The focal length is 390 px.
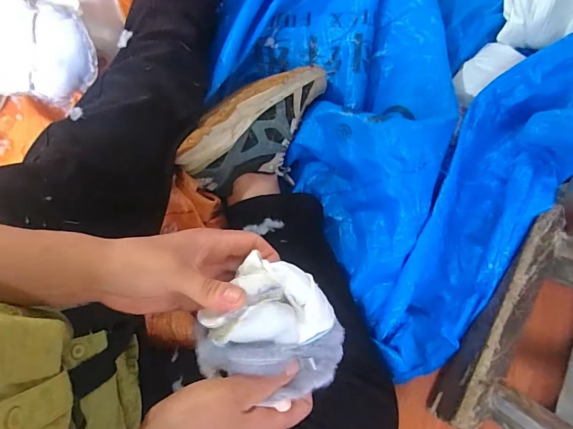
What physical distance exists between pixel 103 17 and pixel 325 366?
64.6 centimetres

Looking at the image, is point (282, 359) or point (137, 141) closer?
point (282, 359)

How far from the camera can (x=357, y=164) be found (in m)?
0.57

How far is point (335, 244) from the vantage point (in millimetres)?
612

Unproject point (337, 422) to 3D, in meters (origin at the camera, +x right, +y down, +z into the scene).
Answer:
(0.057, 0.238, 0.439)

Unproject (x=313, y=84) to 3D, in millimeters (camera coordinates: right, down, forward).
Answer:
(39, -196, 599)

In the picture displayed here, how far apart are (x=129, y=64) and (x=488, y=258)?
1.845ft

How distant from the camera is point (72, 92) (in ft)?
1.96

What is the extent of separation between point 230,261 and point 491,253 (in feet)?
1.31

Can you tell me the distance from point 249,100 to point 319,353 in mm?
387

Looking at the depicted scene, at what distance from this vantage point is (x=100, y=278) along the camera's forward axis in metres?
0.27

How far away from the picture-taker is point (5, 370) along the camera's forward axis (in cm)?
21.1

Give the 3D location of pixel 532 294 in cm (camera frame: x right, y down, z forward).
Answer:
(30.8, 10.2, 50.8)

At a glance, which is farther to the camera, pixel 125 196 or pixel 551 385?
pixel 551 385

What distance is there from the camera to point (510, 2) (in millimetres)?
629

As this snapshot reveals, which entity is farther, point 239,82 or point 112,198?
point 239,82

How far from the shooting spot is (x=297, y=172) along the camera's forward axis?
0.63 meters

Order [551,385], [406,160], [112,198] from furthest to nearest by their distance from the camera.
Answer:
[551,385]
[406,160]
[112,198]

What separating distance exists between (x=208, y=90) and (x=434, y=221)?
37.0 centimetres

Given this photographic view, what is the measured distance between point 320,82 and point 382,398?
0.45 meters

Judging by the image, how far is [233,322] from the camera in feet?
0.85

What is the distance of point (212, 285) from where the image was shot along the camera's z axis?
0.27 metres

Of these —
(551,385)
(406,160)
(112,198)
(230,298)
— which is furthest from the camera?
(551,385)
